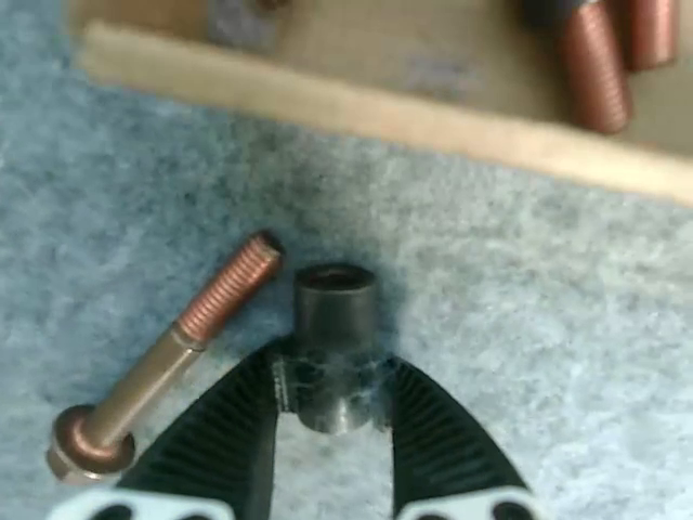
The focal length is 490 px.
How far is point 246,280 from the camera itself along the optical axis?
0.105 m

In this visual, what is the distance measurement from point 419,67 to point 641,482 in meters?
0.115

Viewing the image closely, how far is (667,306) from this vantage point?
0.109 m

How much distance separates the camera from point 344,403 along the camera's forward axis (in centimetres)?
10.3

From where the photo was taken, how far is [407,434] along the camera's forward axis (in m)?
0.096

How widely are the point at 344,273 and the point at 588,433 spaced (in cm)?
7.2

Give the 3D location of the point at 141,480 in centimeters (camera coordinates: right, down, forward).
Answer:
(-3.5, 3.5, 7.8)

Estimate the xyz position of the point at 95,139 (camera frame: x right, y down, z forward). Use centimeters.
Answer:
(-5.4, -2.5, 10.1)

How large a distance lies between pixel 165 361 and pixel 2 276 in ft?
0.140

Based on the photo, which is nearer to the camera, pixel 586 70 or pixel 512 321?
pixel 586 70

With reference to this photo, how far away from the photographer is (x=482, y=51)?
96mm

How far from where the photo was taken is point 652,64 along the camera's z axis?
92 mm

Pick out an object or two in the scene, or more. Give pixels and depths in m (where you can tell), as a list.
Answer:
- cardboard box (379, 114)
- grey carpet (541, 326): 0.111 m
- copper bolt (174, 351): 0.108 m
- dark sleeve (334, 326): 0.099 m

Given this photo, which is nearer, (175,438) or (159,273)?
(175,438)

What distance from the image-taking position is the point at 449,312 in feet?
0.364

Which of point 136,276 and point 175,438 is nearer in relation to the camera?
point 175,438

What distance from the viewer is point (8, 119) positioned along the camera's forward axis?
0.100 metres

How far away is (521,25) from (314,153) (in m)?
0.047
